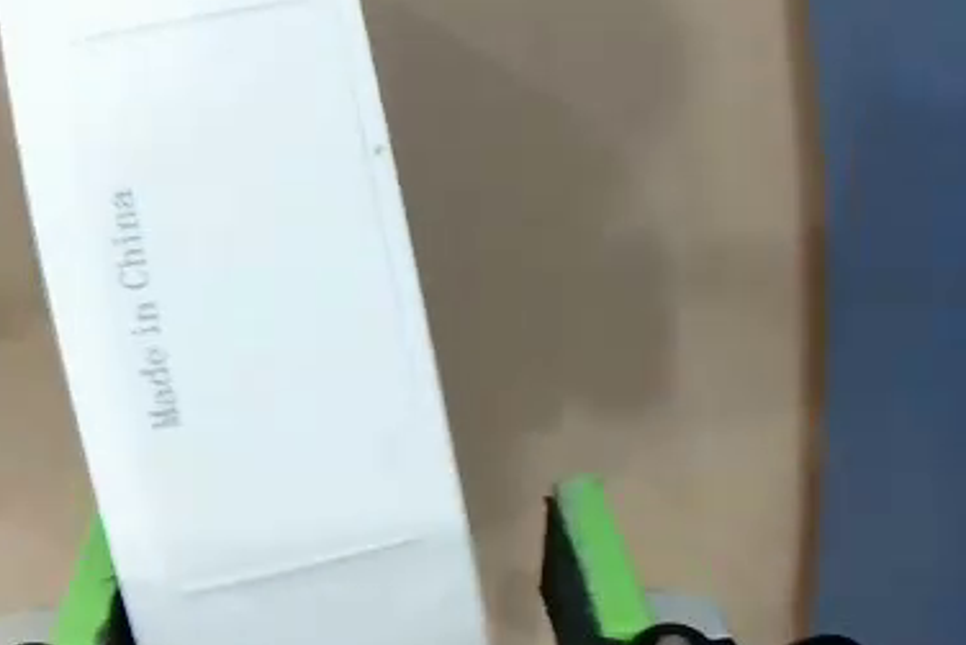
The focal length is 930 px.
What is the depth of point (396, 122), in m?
0.19
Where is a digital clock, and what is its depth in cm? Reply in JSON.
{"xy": [232, 245], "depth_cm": 11.9}
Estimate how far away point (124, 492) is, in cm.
11.7
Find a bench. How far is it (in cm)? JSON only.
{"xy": [615, 39], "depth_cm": 19.2}
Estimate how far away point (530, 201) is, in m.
0.19
